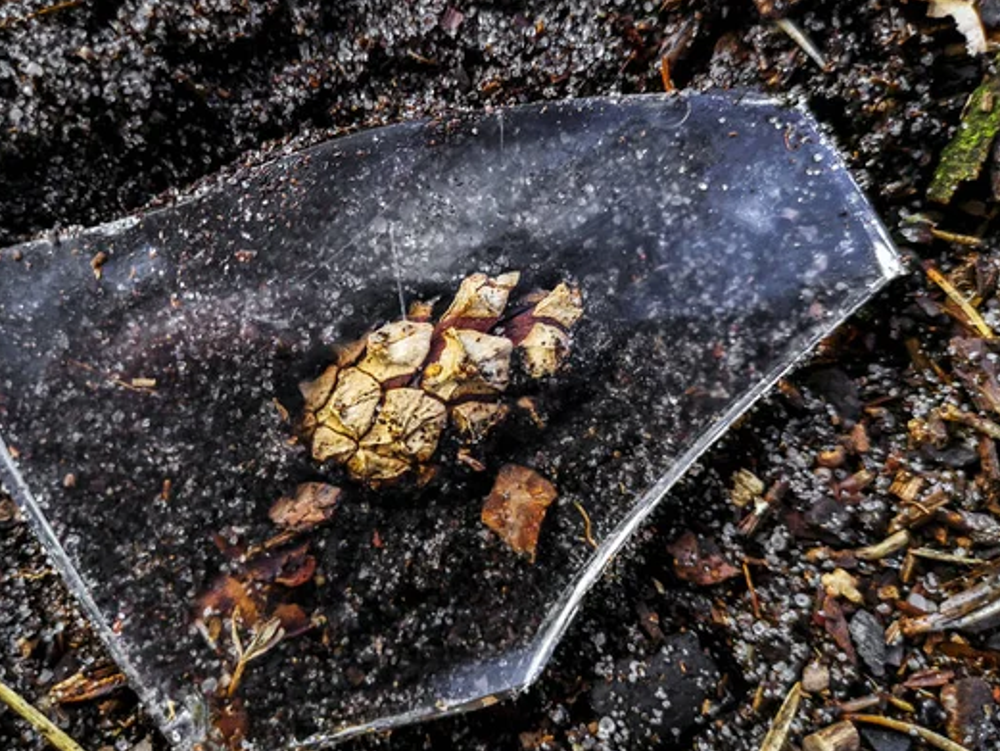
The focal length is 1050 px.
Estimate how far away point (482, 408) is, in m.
0.128
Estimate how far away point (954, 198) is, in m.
0.136
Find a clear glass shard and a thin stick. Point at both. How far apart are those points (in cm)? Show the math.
Clear glass shard: pixel (409, 410), depth: about 12.5 cm
Thin stick: pixel (27, 713), depth: about 13.4 cm
Difference across the image: about 6.3 cm
Depth difference = 13.4 - 12.5 = 0.9 cm
Straight-line distance = sqrt(difference across the image^2 + depth difference^2) = sqrt(6.3^2 + 0.9^2) = 6.4 cm
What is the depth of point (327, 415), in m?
0.127
